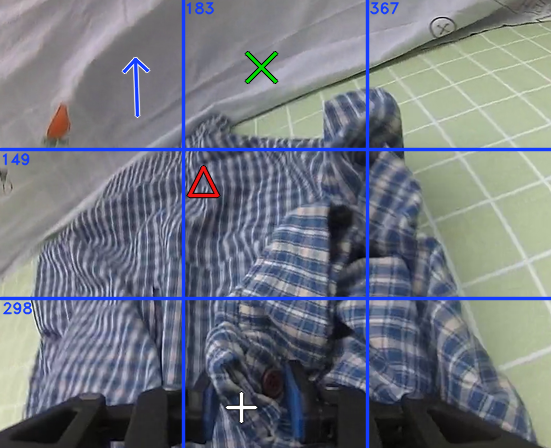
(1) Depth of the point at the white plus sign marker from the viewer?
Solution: approximately 11.5 cm
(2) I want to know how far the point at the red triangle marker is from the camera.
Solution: approximately 32.5 cm
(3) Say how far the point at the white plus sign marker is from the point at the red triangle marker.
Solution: approximately 23.6 cm
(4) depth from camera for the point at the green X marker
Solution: approximately 39.7 cm
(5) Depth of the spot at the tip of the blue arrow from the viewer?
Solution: approximately 37.4 cm
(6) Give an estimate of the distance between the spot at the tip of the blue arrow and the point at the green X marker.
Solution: approximately 13.7 cm
